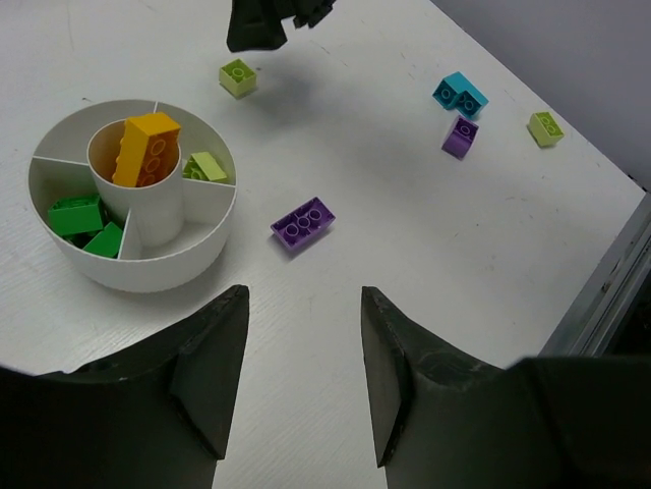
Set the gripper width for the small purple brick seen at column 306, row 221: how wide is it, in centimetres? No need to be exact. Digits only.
4
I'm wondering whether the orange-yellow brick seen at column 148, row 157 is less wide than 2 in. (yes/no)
yes
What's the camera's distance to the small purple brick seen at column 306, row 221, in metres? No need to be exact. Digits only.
0.41
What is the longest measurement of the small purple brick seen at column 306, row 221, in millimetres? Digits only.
63
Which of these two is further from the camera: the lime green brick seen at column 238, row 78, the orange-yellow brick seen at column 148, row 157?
lime green brick
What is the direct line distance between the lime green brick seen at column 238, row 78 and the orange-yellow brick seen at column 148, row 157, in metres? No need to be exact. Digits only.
0.24
